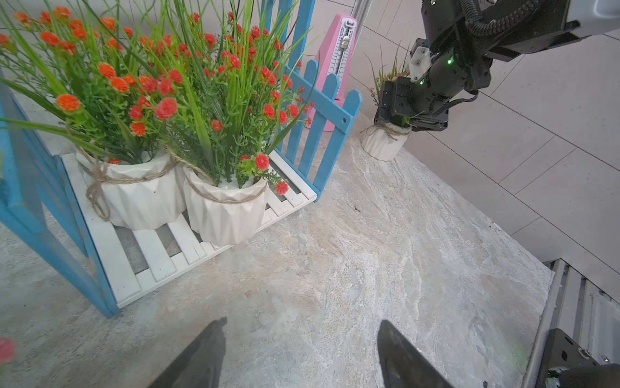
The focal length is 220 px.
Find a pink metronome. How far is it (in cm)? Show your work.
Location: (334, 53)
Endpoints: (316, 55), (350, 61)
Size in the image = √((350 - 316)² + (61 - 55)²) = 35 px
Real size ≈ 7.0 cm
Depth = focal length · real size / size in the image = 220 · 7.0 / 35 = 44.0 cm
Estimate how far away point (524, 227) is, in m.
0.477
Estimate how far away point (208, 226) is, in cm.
22.3
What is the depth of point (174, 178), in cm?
22.0
